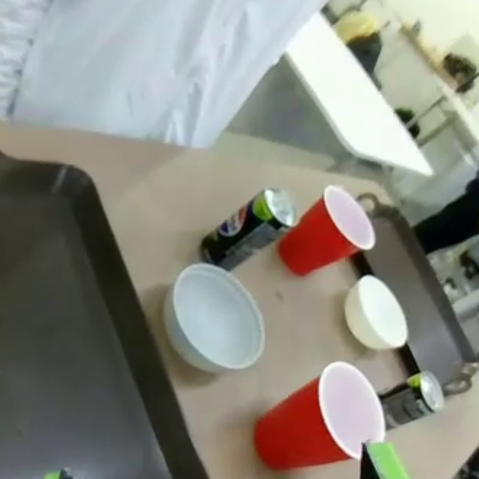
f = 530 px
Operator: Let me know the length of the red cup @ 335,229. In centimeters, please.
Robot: 13.1 cm
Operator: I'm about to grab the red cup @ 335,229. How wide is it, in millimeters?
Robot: 77 mm
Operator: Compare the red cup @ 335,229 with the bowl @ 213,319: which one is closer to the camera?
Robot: the bowl
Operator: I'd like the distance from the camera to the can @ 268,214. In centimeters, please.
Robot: 54.3 cm
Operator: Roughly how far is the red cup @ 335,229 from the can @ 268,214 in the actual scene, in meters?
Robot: 0.153 m
